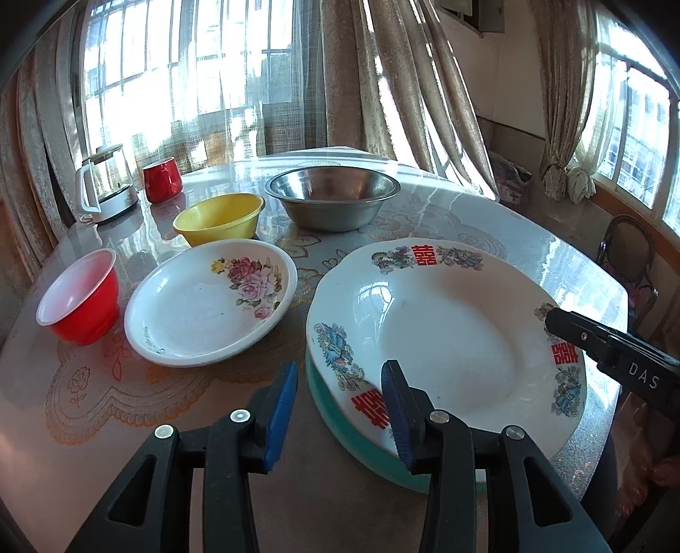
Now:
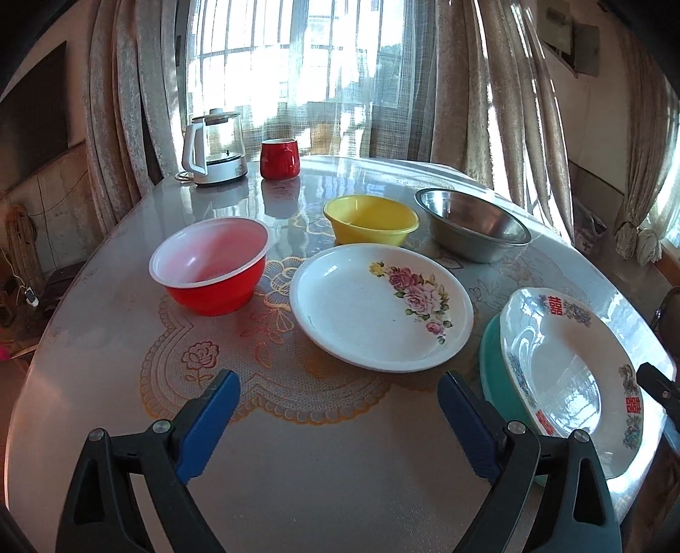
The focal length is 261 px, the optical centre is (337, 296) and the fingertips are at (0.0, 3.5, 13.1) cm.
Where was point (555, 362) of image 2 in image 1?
[427, 321]
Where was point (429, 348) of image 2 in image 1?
[248, 334]
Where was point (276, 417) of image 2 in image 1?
[122, 422]
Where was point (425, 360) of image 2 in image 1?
[234, 347]
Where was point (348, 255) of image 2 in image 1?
[187, 261]
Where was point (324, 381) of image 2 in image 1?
[157, 385]
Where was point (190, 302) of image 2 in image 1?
[68, 335]
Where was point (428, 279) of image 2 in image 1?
[265, 263]
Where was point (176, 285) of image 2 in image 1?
[50, 323]
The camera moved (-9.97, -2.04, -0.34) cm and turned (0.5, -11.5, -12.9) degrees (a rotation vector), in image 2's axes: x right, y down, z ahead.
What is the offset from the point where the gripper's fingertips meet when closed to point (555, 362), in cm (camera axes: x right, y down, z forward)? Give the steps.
In image 1: (427, 321)
Lens distortion: too large to triangulate
Estimated depth ≈ 16.1 cm
Right of the camera ≈ 18.8 cm
Down from the camera ≈ 5.7 cm
From the fingertips = (right, down, depth) − fingertips = (18.8, 5.7, 16.1) − (0.0, 3.5, 13.1) = (18.8, 2.2, 3.0) cm
Between the fingers? no
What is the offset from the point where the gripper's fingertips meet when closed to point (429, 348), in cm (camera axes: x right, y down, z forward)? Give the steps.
In image 1: (248, 334)
Lens distortion: small
With the camera's turn undone = (248, 334) rotated by (-0.5, 11.5, 12.9) degrees = (297, 320)
Parallax in x = 297 − 429 = -132 px
Pixels from centre = 297 − 337 = -40 px
Depth = (focal length × move right − pixels from centre × move ahead) / parallax = (261 × (-9.97) − (-40) × (-0.34)) / (-132) = (-2602.17 − 13.6) / (-132) = -2615.77 / (-132) = 19.8 cm
Right of the camera ≈ 7.4 cm
Down from the camera ≈ 4.2 cm
From the fingertips = (right, down, depth) − fingertips = (7.4, 4.2, 19.8) − (0.0, 3.5, 13.1) = (7.4, 0.7, 6.7) cm
Between the fingers? no
